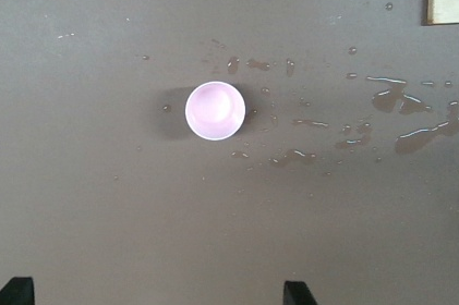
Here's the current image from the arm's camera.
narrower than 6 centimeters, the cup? Nope.
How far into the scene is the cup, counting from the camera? ~59.1 centimeters.
